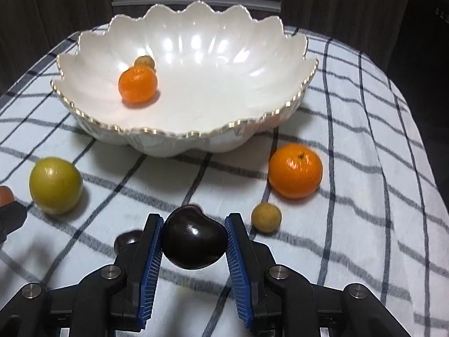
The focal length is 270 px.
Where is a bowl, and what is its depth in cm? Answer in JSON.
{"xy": [232, 75], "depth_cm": 33.2}
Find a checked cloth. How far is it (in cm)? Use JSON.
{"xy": [375, 225], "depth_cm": 18.1}
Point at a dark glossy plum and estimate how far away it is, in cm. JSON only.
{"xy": [193, 241], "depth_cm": 10.4}
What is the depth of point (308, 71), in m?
0.24
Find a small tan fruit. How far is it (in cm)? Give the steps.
Location: (266, 217)
Endpoints: (259, 231), (273, 204)
Apparent size = sqrt((273 - 259)^2 + (231 - 204)^2) = 30 px
True size ≈ 2.2 cm
Distance = focal length * true size / apparent size = 270 * 2.2 / 30 = 19.8 cm
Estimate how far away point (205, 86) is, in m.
0.32
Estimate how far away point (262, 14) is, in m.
0.75
